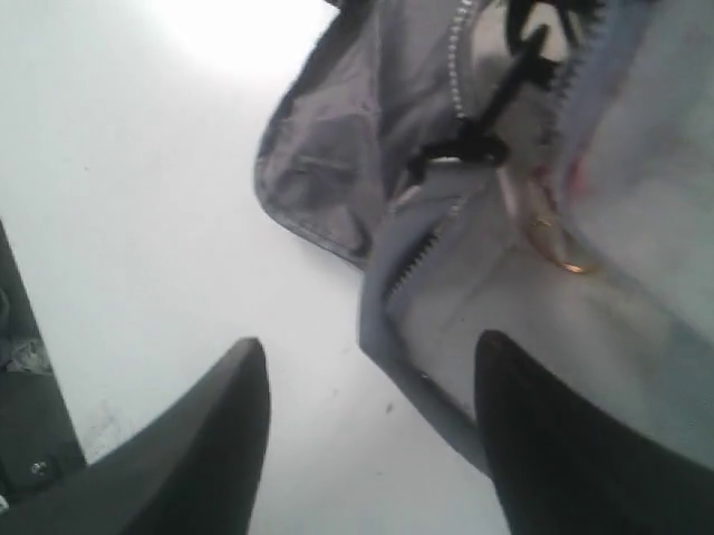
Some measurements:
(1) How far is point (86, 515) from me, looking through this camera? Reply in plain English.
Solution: It's roughly 0.061 meters from the lens.
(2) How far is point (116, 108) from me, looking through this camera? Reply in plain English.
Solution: It's roughly 0.486 meters from the lens.
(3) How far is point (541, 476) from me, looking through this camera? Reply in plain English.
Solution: It's roughly 0.081 meters from the lens.
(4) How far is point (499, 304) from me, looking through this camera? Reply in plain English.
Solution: It's roughly 0.250 meters from the lens.
